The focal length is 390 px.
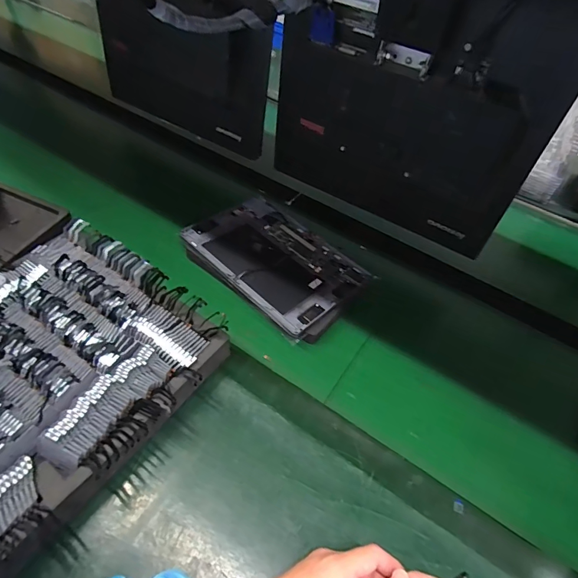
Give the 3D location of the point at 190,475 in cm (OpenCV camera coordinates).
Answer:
(-10.0, 18.9, 39.6)

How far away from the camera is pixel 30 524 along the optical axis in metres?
0.322

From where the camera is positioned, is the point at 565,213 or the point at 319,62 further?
the point at 565,213

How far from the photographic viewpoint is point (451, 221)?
54.7 cm

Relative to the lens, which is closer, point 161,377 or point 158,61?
point 161,377

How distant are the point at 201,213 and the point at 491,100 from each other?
0.548 m

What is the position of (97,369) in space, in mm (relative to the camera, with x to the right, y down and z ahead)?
(-202, 85, 411)

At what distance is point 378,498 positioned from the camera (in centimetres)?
39.6

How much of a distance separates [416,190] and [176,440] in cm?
44.1

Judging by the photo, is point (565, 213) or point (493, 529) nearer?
point (493, 529)

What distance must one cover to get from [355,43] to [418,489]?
53.0cm

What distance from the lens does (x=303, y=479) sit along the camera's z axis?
0.398 m

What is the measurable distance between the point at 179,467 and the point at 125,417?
7.6 centimetres

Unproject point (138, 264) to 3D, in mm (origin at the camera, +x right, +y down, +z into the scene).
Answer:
(-191, -31, 497)

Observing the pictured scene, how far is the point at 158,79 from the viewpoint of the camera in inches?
29.70

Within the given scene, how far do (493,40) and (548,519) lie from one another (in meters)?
0.511

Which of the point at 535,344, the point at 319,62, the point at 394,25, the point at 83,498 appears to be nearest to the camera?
the point at 83,498

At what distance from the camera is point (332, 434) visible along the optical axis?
425 mm

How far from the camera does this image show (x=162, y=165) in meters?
0.867

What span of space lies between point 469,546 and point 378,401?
167 mm

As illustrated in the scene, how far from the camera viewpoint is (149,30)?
678 mm

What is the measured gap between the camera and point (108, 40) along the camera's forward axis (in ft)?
2.491

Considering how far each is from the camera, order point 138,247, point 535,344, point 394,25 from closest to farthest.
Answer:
point 394,25 → point 138,247 → point 535,344
